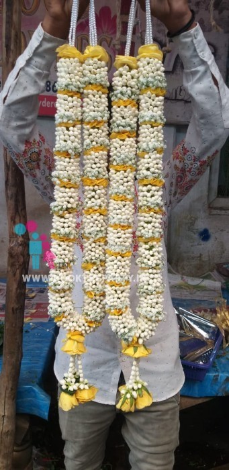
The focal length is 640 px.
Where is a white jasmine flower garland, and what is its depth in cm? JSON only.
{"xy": [94, 183], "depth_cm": 140.3}
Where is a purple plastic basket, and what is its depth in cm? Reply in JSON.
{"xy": [201, 368], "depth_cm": 208.0}
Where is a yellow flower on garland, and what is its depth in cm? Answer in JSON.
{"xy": [135, 349], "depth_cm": 141.0}
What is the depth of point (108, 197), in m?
1.452
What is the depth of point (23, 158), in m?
1.521
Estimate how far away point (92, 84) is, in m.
1.363
